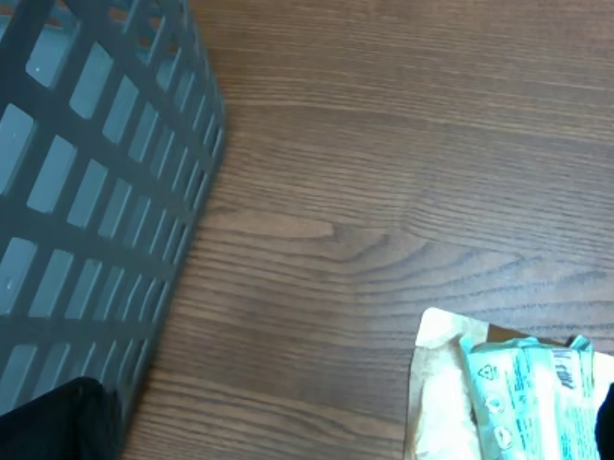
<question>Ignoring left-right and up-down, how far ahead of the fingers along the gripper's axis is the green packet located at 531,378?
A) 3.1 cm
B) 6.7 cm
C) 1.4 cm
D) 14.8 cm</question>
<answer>D) 14.8 cm</answer>
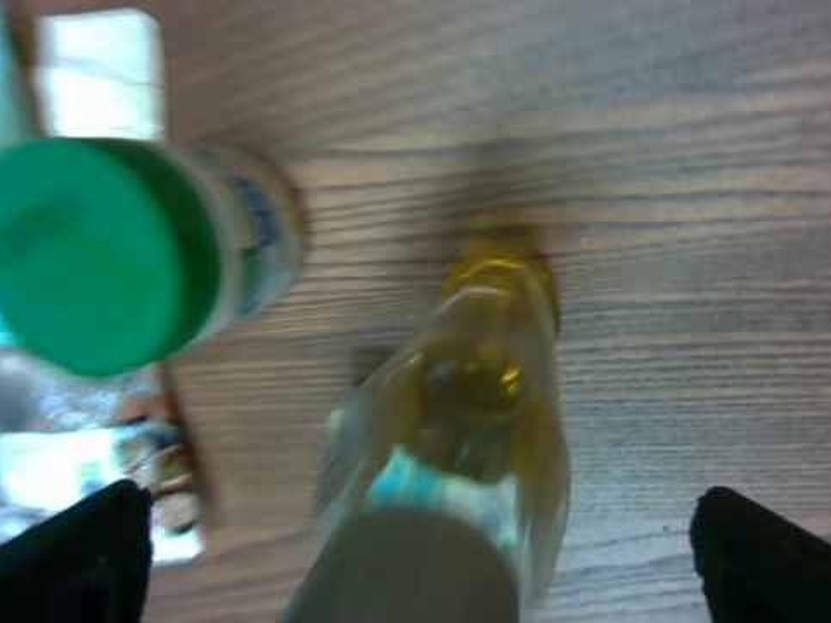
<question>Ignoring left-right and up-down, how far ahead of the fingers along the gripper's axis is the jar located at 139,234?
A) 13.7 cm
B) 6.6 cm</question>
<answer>B) 6.6 cm</answer>
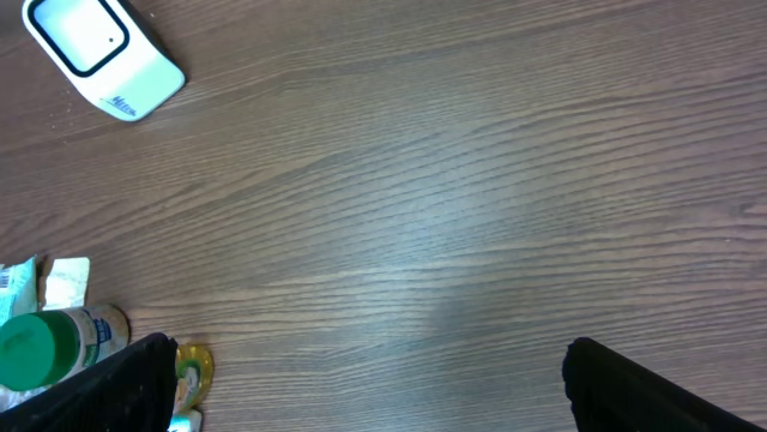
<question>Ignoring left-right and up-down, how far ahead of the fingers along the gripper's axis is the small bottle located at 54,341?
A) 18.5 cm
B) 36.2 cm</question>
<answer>A) 18.5 cm</answer>
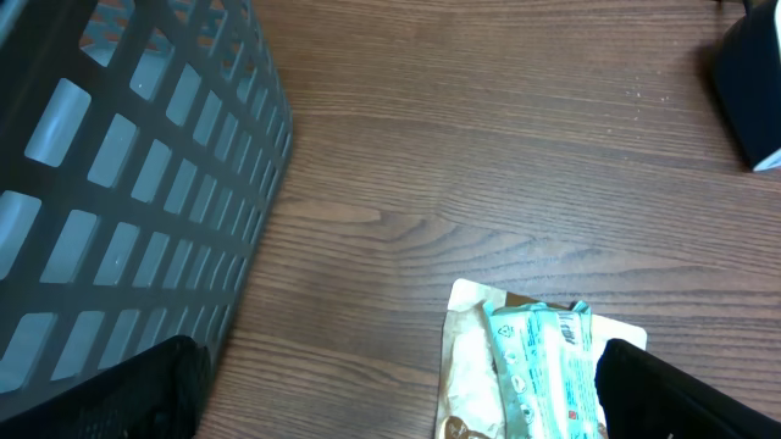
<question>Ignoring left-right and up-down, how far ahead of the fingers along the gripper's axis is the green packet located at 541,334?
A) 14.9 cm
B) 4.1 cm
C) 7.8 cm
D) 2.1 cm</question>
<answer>A) 14.9 cm</answer>
